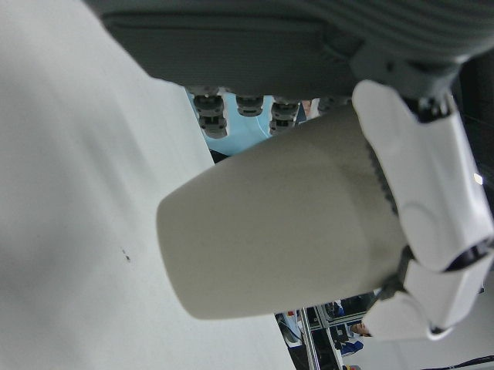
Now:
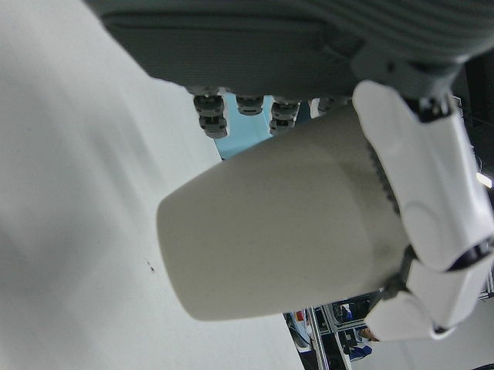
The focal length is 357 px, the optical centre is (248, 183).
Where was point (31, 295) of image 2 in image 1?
out of view
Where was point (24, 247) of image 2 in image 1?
out of view
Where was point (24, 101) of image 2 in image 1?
out of view
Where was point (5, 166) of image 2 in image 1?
out of view
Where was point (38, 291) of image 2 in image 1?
out of view
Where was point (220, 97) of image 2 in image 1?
on the gripper
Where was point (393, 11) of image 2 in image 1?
on the gripper
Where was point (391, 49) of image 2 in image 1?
on the gripper
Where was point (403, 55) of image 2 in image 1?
on the gripper
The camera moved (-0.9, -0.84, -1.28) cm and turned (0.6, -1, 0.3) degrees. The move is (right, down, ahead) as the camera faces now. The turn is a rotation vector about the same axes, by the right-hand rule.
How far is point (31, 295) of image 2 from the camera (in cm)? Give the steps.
Match in image 1: out of view, so can't triangulate
Estimated depth ≈ 16.1 cm
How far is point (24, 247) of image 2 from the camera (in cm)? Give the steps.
Match in image 1: out of view, so can't triangulate
Estimated depth ≈ 16.5 cm
